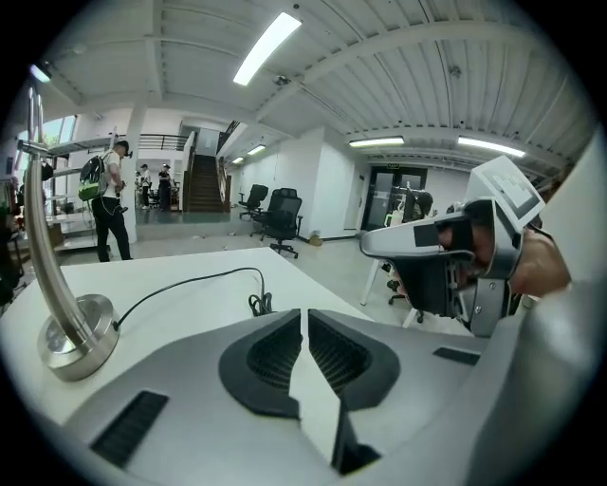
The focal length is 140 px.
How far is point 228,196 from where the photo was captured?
4.38m

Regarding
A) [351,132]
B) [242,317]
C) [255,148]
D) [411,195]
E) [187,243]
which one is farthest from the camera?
[255,148]

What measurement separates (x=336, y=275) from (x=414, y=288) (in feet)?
6.63

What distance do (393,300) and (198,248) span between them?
116.57 inches

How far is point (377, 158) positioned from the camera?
12.304ft

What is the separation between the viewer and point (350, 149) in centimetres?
343.0

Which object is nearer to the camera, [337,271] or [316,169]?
[337,271]

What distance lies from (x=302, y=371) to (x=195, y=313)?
0.620ft

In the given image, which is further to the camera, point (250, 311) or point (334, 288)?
point (334, 288)

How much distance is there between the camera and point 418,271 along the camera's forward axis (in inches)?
4.91

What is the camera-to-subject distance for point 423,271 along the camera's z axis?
4.75 inches

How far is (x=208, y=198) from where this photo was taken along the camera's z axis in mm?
4662

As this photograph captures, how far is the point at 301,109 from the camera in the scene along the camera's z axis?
224.8cm

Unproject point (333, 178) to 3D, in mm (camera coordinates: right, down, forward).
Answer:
(751, -1557, 3339)

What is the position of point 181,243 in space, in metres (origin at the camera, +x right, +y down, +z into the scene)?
(-2.213, 0.030, 2.164)

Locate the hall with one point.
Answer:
(108, 204)

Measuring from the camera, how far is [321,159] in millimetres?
2953

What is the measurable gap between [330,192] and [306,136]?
1557mm
